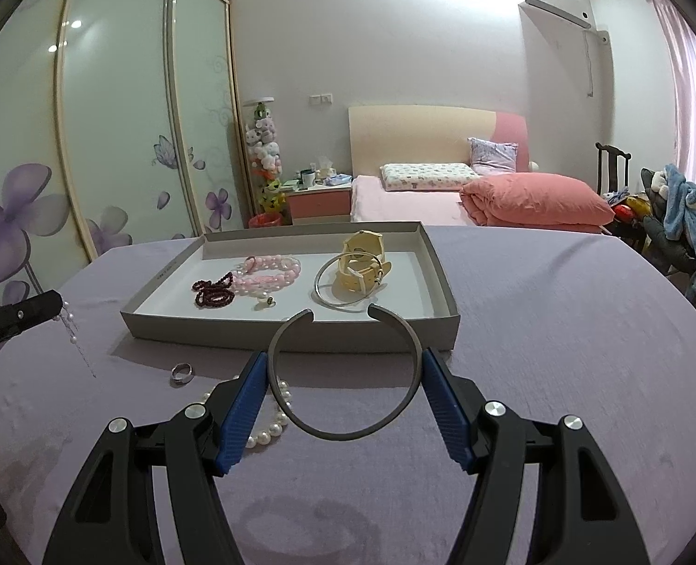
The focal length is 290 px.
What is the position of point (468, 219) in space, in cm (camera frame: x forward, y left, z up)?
(130.9, -59.6, 31.4)

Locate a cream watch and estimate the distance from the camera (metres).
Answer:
(361, 263), 0.314 metres

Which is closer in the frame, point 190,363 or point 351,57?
point 190,363

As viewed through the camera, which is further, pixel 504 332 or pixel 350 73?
pixel 350 73

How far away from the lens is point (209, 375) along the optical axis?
21.0 centimetres

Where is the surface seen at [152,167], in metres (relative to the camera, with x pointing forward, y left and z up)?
(1.092, 0.968, 0.572)

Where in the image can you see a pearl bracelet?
[268, 432]

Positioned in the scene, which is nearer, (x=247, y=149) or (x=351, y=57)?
(x=351, y=57)

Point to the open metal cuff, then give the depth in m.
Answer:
[346, 384], 0.200 m

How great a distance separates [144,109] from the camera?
3.083ft

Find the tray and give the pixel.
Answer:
(445, 286)

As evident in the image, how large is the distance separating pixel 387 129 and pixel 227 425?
2.227 metres

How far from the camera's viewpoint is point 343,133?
200.5cm

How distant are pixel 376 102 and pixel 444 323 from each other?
2181mm

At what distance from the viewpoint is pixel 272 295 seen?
0.304m

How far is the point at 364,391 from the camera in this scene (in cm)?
19.3

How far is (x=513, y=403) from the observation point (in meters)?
0.165

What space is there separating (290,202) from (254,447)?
1987mm

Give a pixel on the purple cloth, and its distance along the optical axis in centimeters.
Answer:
(554, 328), 22.2 centimeters

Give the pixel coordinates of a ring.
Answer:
(182, 372)

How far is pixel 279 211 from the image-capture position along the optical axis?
2.124m

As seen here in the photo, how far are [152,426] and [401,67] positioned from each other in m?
2.393

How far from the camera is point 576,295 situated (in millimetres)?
258
